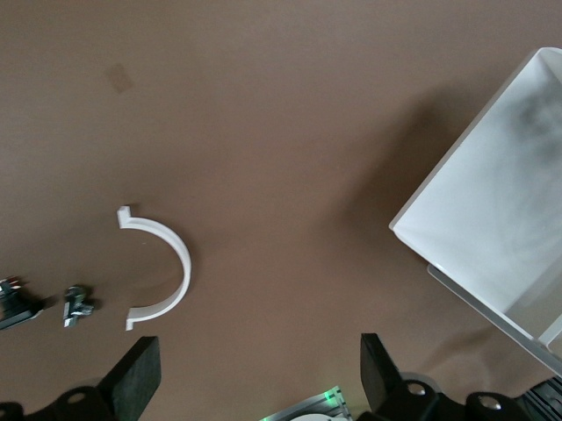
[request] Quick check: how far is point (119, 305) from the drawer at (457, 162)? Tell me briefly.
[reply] Estimated: 51.1 centimetres.
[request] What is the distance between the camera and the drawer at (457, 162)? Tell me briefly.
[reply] Depth: 39.2 centimetres.
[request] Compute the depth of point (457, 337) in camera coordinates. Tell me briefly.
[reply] Somewhere near 69.0 centimetres.
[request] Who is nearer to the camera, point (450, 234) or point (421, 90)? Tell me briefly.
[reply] Point (450, 234) is in front.
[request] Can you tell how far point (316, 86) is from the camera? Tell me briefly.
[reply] 46.9 centimetres.
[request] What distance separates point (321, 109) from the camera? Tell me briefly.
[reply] Looks like 48.0 centimetres.
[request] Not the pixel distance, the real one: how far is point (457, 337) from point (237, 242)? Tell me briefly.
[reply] It comes to 50.2 centimetres.
